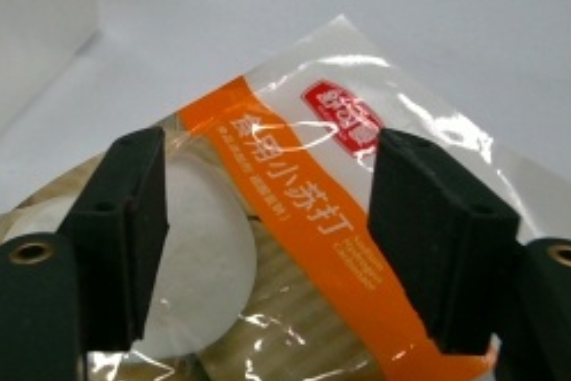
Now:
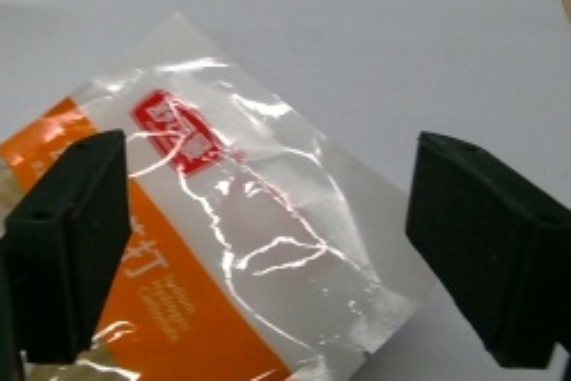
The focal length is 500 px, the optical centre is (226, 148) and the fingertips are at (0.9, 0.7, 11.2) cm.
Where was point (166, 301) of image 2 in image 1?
[357, 257]
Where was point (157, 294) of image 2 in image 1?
[348, 250]
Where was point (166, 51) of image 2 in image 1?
[331, 47]
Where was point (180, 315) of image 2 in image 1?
[371, 270]
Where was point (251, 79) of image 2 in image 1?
[412, 80]
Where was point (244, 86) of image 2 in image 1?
[407, 85]
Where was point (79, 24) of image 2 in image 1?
[221, 16]
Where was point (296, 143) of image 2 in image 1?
[464, 140]
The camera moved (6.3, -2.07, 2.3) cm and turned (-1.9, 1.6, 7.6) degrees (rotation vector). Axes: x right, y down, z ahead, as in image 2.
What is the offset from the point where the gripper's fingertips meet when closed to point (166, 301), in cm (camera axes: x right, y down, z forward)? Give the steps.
In image 1: (357, 257)
Lens distortion: small
With the camera's turn undone = (357, 257) rotated by (1.9, -1.6, -7.6) degrees = (353, 222)
Disparity in x = 353 - 166 = 187 px
Pixels from centre = 353 - 226 = 127 px
Depth = (focal length · move right - pixels from centre · move ahead) / disparity = (500 · 6.3 - 127 · 2.3) / 187 = (3150 - 292.1) / 187 = 2857.9 / 187 = 15.3 cm
Right of the camera = (x - centre x) · depth / focal length = (166 - 226) · 15.3 / 500 = -1.8 cm
Down from the camera = (y - centre y) · depth / focal length = (301 - 148) · 15.3 / 500 = 4.7 cm
Offset = (right, down, depth) - fingertips = (-1.8, 4.7, 15.3) - (0.9, 0.7, 11.2) = (-2.7, 4.0, 4.1) cm
Between the fingers? no
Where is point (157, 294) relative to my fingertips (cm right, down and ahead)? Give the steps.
In image 1: (348, 250)
Lens distortion: small
With the camera's turn undone = (348, 250) rotated by (1.9, -1.6, -7.6) degrees = (344, 216)
Disparity in x = 344 - 157 = 187 px
Pixels from centre = 344 - 226 = 118 px
Depth = (focal length · move right - pixels from centre · move ahead) / disparity = (500 · 6.3 - 118 · 2.3) / 187 = (3150 - 271.4) / 187 = 2878.6 / 187 = 15.4 cm
Right of the camera = (x - centre x) · depth / focal length = (157 - 226) · 15.4 / 500 = -2.1 cm
Down from the camera = (y - centre y) · depth / focal length = (294 - 148) · 15.4 / 500 = 4.5 cm
Offset = (right, down, depth) - fingertips = (-2.1, 4.5, 15.4) - (0.9, 0.7, 11.2) = (-3.0, 3.8, 4.2) cm
Between the fingers? no
